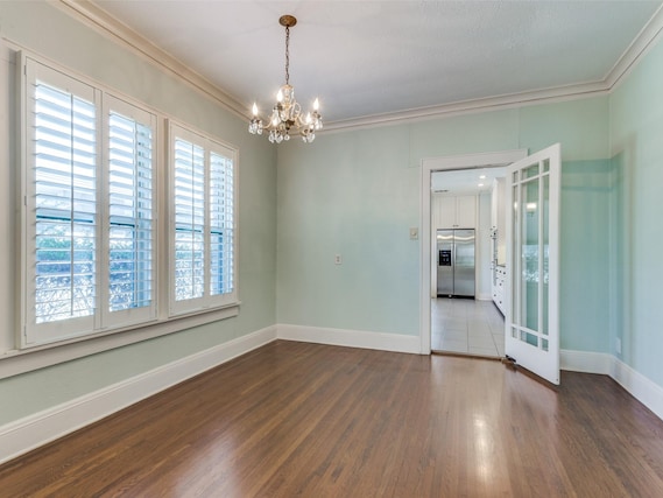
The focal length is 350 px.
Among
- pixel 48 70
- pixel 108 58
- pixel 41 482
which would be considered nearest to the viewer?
pixel 41 482

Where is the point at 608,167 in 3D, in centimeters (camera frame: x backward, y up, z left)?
(-367, 83, -282)

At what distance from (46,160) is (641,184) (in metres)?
4.50

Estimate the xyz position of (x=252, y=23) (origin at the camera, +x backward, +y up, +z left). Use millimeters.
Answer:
(-2584, 1694, 600)

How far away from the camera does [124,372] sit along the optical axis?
2.68 metres

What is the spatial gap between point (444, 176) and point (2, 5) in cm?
702

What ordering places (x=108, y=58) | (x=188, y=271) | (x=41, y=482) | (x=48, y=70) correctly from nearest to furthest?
(x=41, y=482) → (x=48, y=70) → (x=108, y=58) → (x=188, y=271)

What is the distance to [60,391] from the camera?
2.22m

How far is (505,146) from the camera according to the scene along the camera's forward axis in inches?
159

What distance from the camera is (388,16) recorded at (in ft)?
8.31

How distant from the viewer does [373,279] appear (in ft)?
14.9

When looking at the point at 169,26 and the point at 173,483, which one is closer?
the point at 173,483

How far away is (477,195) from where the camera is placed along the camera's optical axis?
9617 mm

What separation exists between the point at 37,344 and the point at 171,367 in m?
1.24

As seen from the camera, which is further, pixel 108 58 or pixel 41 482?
pixel 108 58

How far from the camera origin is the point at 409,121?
438 cm

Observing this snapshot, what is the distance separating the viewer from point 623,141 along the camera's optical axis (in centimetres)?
337

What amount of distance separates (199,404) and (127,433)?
57 centimetres

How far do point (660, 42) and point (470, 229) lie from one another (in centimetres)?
700

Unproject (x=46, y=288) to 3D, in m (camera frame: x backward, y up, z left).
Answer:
(-2.06, -0.24, 1.76)

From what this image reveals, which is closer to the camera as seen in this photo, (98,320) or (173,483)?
(173,483)

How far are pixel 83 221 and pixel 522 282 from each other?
13.5 feet

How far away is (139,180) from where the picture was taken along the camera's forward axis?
275cm
